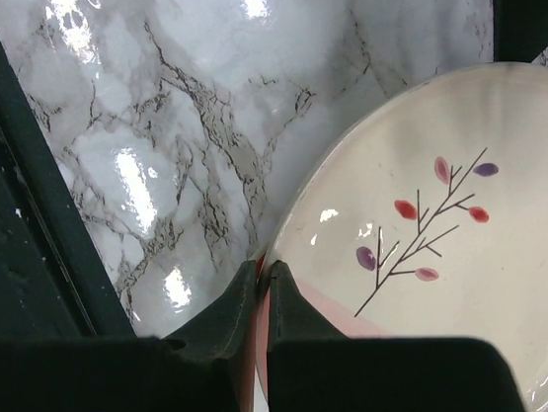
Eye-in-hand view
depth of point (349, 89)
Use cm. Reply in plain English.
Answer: It's roughly 19.9 centimetres from the lens.
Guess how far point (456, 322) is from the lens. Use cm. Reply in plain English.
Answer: 19.4 centimetres or so.
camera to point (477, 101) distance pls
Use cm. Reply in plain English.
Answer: Approximately 16.4 centimetres.
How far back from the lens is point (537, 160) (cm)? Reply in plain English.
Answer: Roughly 17.4 centimetres.
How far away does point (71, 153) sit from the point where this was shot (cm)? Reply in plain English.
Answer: Its depth is about 18.6 centimetres.
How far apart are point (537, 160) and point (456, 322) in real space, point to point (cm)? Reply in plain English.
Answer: 8.7 centimetres or so.
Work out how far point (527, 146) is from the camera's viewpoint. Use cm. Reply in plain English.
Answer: Its depth is about 17.2 centimetres.
